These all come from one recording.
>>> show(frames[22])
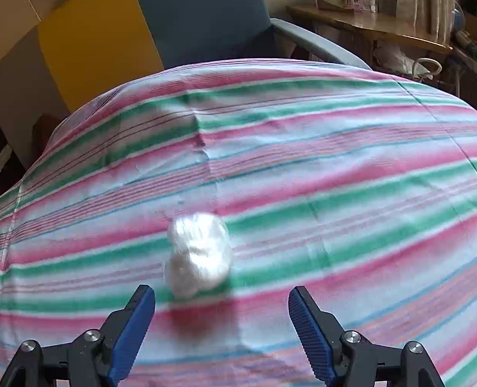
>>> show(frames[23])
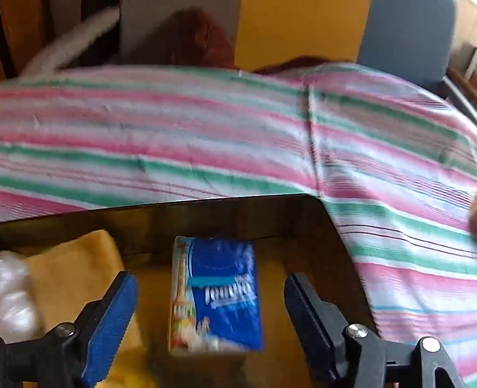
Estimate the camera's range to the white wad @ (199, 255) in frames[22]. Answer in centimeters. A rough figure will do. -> 14 cm, roughly.
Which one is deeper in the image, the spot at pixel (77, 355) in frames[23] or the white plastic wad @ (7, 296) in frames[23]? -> I think the white plastic wad @ (7, 296) in frames[23].
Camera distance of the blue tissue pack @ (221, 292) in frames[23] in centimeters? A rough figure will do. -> I'd say 15 cm.
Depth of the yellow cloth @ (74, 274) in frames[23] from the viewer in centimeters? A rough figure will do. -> Roughly 13 cm from the viewpoint.
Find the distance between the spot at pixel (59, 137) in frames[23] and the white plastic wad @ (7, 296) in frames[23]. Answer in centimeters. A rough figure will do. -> Looks like 20 cm.
